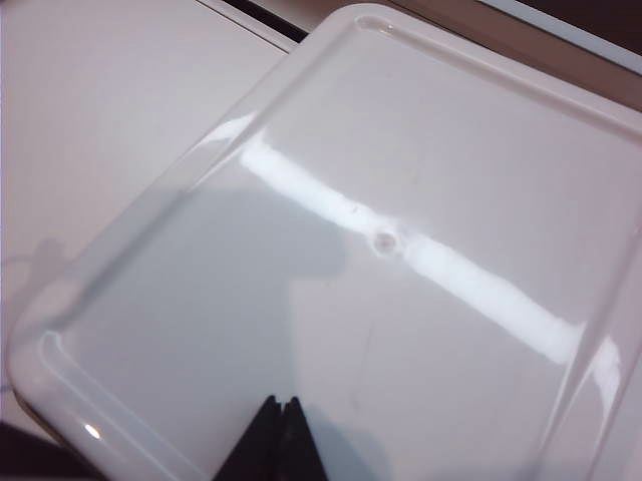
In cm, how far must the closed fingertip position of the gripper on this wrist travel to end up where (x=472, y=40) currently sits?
38.8

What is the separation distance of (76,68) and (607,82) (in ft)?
1.448

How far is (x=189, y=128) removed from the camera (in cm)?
35.9

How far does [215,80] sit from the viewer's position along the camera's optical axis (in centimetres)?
38.3

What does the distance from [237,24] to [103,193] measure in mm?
199

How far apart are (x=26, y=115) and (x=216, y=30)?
17.3cm

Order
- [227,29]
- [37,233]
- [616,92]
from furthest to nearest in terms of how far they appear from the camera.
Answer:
1. [227,29]
2. [616,92]
3. [37,233]

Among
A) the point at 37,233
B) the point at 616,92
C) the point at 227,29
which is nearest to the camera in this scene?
the point at 37,233

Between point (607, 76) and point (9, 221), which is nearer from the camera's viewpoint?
point (9, 221)

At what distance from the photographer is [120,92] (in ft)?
1.243

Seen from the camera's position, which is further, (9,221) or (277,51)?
(277,51)

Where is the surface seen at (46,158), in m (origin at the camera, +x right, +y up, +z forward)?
(-0.213, 0.061, 0.349)

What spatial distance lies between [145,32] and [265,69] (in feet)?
0.397

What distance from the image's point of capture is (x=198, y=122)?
0.362 metres

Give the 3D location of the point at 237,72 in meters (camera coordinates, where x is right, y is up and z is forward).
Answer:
(-0.076, 0.141, 0.387)

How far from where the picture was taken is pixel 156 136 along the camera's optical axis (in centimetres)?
35.6

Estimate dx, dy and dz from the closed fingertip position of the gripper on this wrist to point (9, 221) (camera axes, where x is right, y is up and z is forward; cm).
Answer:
(-21.5, 4.9, 22.8)

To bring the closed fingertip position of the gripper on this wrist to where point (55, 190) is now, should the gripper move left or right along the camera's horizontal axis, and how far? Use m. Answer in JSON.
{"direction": "left", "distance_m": 0.189}

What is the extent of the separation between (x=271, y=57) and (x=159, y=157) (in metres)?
0.132

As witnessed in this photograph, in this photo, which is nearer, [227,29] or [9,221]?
[9,221]

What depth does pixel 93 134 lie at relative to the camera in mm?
358

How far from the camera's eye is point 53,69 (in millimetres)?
393

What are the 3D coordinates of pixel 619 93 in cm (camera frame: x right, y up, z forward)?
(23.1, 11.5, 36.1)

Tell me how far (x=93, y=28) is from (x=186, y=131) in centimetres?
16.0

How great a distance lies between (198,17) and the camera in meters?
0.420

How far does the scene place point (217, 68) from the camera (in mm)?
390
